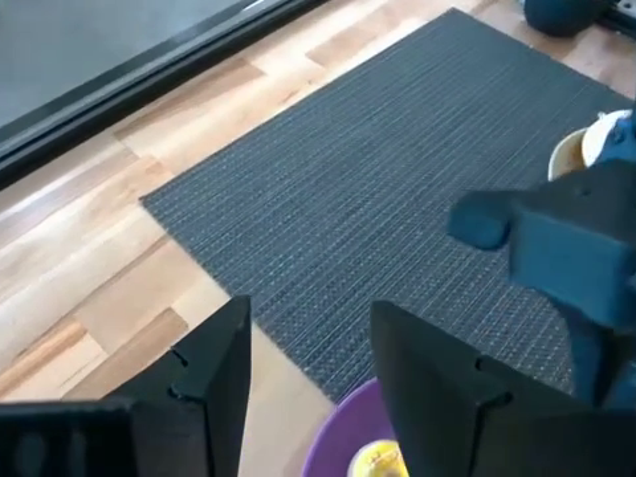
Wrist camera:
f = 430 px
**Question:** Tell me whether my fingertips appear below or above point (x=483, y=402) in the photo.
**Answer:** above

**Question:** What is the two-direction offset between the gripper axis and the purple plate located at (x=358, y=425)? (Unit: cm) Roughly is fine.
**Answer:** 4 cm to the right, 15 cm down

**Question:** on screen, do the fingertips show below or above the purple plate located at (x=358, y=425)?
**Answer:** above

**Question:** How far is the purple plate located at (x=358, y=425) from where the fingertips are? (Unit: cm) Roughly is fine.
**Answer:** 20 cm

